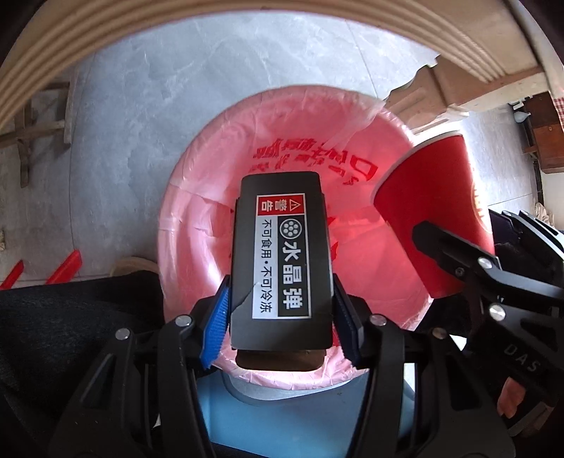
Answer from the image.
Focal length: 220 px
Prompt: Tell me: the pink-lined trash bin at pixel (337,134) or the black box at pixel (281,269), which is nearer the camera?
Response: The black box.

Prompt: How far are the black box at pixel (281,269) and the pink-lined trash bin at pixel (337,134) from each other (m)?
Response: Approx. 0.157m.

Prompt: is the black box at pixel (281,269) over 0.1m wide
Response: No.

